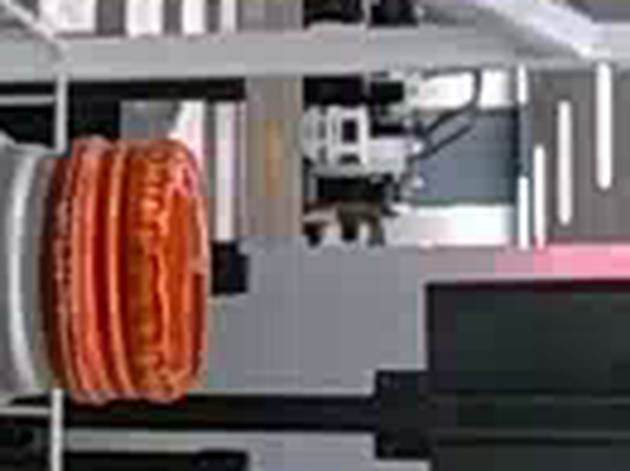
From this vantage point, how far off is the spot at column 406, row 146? 8791 millimetres
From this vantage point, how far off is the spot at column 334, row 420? 1301 millimetres
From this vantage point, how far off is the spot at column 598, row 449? 1357 millimetres
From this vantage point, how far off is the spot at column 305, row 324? 1958 millimetres
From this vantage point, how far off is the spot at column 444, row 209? 9462 millimetres
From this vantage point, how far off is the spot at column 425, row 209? 9504 millimetres
